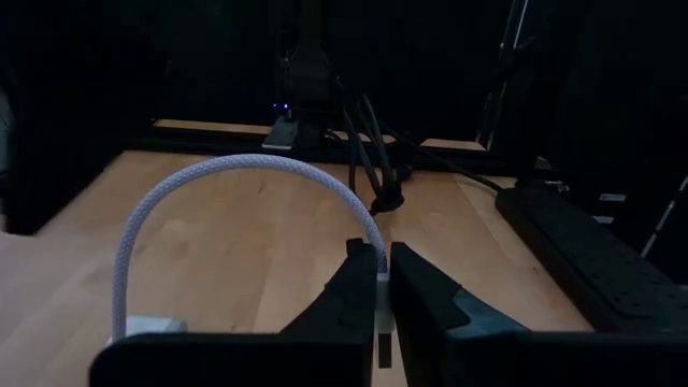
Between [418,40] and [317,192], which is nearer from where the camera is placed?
[317,192]

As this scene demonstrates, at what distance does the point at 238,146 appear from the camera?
1.906 ft

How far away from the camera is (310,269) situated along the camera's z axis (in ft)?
1.147

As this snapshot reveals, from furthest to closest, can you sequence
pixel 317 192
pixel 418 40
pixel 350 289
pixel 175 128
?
1. pixel 418 40
2. pixel 175 128
3. pixel 317 192
4. pixel 350 289

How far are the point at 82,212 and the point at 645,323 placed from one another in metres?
0.573

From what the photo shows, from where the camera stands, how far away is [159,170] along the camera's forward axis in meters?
0.516

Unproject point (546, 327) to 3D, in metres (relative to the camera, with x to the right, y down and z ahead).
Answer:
(0.178, 0.117, 0.307)

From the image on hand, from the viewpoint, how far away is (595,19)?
0.542 meters

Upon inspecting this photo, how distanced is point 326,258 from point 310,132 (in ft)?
0.868

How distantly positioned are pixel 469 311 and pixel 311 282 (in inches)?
11.14

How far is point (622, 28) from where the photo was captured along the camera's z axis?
1.787ft

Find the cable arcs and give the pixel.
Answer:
(219, 165)

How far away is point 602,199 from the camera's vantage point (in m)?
0.669

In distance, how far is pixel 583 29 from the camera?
0.516 metres

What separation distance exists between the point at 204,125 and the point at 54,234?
38.5 cm

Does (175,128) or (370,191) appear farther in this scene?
(175,128)

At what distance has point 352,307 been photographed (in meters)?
0.065

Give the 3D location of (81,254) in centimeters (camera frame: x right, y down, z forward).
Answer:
(-26.2, 5.7, 34.0)
